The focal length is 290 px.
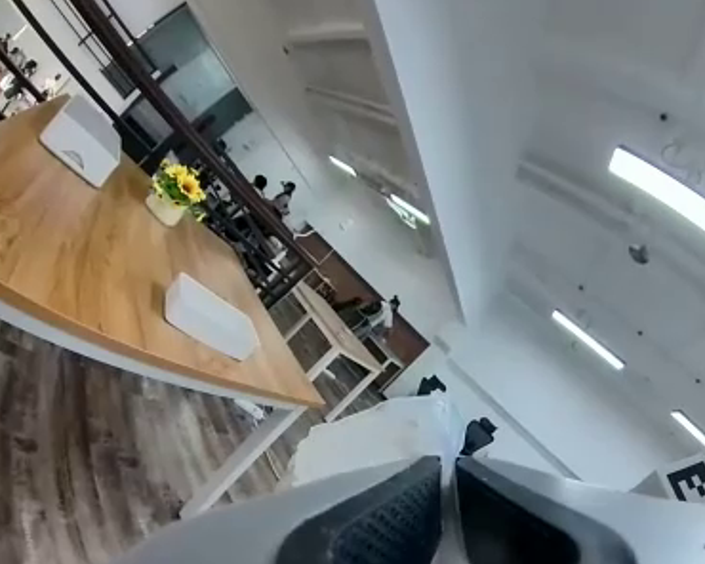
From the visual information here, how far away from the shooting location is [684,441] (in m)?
2.046

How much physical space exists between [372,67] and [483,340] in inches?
194.58

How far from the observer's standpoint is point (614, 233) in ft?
7.105

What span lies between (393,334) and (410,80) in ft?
14.472

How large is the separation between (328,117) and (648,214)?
6.481 metres

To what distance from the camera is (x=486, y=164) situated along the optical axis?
8.683 feet

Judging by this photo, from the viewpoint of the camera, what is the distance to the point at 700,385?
1776 mm

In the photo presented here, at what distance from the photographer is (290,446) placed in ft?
6.156

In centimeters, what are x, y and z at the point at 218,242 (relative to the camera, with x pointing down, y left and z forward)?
(-18.2, 61.6, 134.6)

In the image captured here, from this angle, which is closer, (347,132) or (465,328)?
(465,328)

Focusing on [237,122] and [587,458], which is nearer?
[587,458]

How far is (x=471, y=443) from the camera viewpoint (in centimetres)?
347.3

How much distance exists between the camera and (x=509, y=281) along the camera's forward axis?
458.0 centimetres

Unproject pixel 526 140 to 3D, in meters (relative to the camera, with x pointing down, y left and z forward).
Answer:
(-1.630, -1.779, 2.613)

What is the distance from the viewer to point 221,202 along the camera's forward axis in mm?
4244

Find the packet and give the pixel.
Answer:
(385, 452)

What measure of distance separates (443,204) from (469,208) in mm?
476

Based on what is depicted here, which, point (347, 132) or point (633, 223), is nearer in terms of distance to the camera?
point (633, 223)
